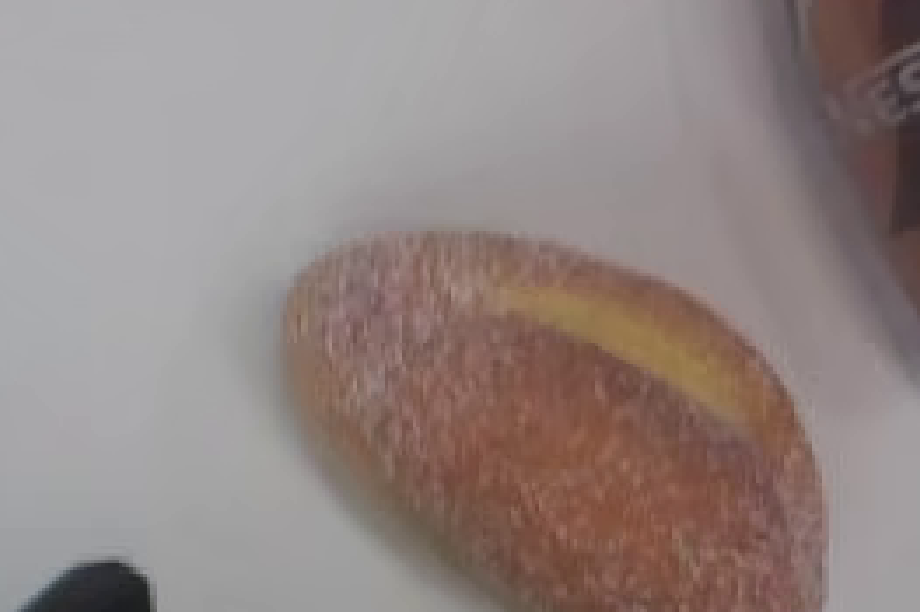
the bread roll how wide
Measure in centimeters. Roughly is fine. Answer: 6
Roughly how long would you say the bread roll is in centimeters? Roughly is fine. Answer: 11
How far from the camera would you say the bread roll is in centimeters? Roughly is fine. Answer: 28
